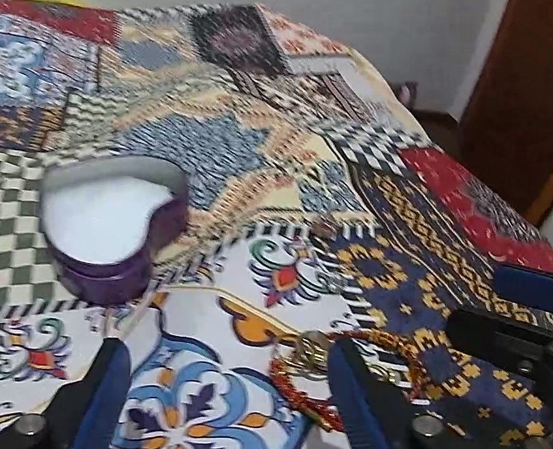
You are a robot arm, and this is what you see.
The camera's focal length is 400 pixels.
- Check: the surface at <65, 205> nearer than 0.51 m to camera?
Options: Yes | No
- Yes
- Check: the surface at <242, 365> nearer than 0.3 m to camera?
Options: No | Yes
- Yes
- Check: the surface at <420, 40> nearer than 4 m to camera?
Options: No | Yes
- Yes
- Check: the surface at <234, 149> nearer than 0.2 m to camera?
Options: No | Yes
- No
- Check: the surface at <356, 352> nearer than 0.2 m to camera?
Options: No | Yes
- Yes
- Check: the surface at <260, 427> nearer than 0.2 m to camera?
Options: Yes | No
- Yes
